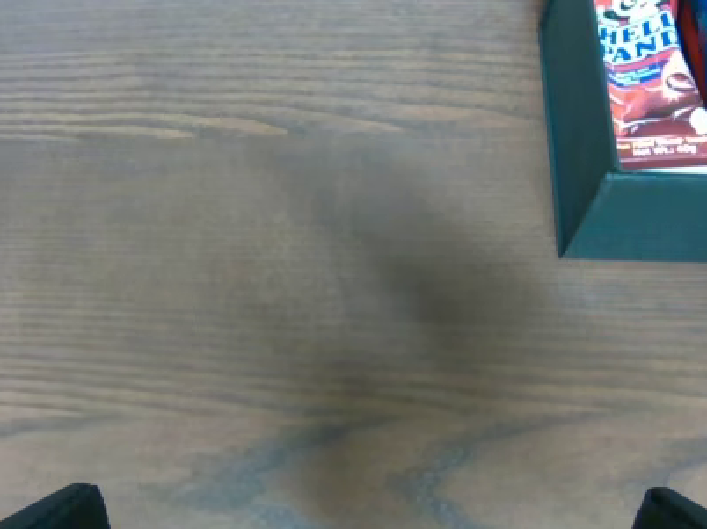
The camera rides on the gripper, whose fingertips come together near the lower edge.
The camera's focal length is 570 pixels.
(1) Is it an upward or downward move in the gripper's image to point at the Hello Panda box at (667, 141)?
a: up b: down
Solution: a
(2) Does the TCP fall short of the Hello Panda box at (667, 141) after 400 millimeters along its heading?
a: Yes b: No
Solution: b
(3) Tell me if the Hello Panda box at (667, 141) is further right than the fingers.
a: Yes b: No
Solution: a
